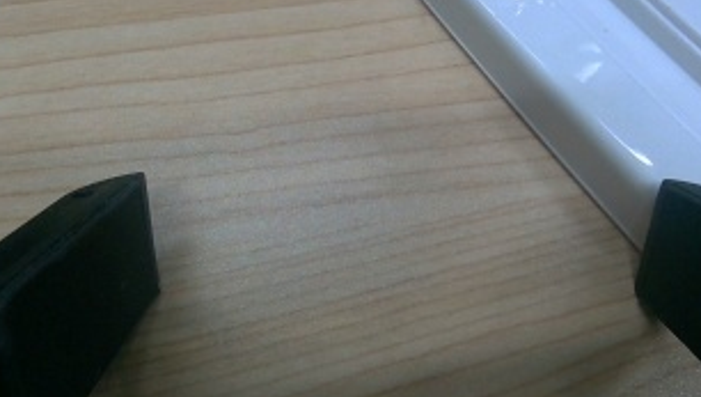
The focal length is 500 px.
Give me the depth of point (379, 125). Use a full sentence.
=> Seen from the camera, point (379, 125) lies at a depth of 11.5 cm.
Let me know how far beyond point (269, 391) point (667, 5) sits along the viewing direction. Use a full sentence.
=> The range offset of point (667, 5) beyond point (269, 391) is 3.0 cm.
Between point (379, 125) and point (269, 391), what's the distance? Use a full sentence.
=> The segment joining point (379, 125) and point (269, 391) has a length of 6.1 cm.
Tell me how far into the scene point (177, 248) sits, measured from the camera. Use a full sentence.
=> The depth of point (177, 248) is 10.4 cm.
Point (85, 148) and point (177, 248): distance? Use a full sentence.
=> The actual distance between point (85, 148) and point (177, 248) is close to 3.4 cm.
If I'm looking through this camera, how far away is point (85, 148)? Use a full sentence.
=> Point (85, 148) has a depth from the camera of 11.2 cm.
